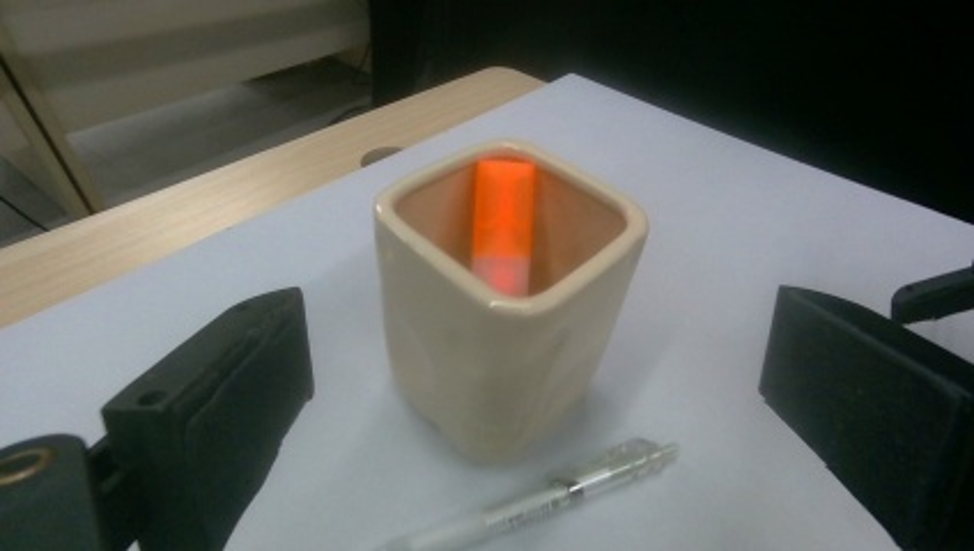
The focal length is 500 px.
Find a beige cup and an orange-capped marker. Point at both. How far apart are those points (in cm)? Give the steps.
Beige cup: at (495, 354), depth ≈ 16.0 cm
Orange-capped marker: at (506, 175), depth ≈ 20.4 cm
Offset in the image plane ≈ 6.6 cm
Depth offset = 20.4 - 16.0 = 4.4 cm
Distance = √(offset in the image plane² + depth offset²) = √(6.6² + 4.4²) = 7.9 cm
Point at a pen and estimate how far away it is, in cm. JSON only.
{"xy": [637, 458], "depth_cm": 22.6}
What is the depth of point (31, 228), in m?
1.211
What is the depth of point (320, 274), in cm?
29.6
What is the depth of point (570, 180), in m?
0.199
